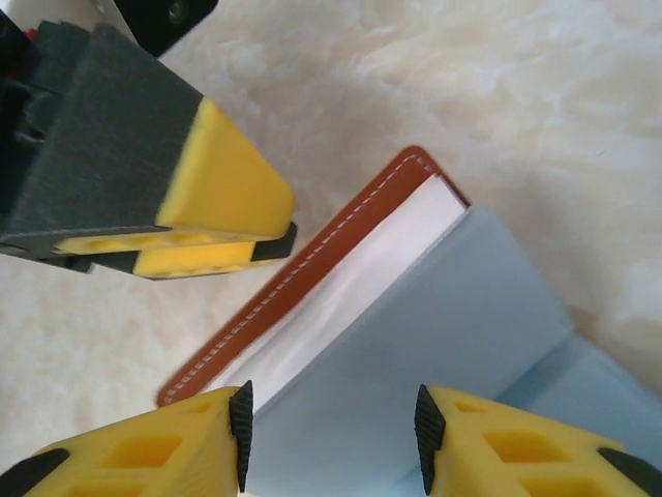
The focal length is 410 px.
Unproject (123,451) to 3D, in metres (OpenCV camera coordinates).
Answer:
(-0.035, 0.034, 0.068)

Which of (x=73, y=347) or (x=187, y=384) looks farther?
(x=73, y=347)

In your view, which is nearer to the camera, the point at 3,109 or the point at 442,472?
the point at 442,472

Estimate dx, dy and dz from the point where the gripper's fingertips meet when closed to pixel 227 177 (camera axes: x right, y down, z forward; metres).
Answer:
(-0.028, -0.055, 0.013)

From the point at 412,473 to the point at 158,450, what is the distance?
8.1cm

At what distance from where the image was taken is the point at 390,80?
0.668 ft

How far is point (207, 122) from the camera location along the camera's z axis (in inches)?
3.98

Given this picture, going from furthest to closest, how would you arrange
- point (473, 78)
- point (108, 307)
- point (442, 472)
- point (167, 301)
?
1. point (108, 307)
2. point (167, 301)
3. point (473, 78)
4. point (442, 472)

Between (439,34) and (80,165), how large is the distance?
17.6 cm

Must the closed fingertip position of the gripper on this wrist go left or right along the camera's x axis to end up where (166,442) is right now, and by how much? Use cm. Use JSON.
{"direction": "left", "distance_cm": 2.9}

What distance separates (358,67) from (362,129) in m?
0.043

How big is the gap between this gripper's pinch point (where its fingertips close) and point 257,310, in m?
0.034

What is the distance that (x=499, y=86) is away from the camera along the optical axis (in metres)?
0.172

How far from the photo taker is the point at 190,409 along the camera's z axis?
7.9 cm

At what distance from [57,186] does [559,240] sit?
0.149 metres

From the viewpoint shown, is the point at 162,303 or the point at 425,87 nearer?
the point at 425,87

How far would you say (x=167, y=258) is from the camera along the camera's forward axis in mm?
157

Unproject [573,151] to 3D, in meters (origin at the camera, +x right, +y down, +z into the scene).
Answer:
(0.088, -0.037, 0.147)

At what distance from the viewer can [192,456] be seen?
0.204 feet

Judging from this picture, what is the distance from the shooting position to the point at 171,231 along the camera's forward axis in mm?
102

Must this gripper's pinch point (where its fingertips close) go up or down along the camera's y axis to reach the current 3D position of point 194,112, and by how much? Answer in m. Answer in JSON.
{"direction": "up", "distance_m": 0.070}

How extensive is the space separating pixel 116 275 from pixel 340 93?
17.7 centimetres

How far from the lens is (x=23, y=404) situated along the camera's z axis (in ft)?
0.837

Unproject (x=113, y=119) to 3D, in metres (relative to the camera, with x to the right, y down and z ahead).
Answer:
(-0.052, -0.032, 0.096)

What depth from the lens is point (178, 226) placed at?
3.87 inches

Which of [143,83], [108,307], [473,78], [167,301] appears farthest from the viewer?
[108,307]

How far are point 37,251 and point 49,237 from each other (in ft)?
0.062
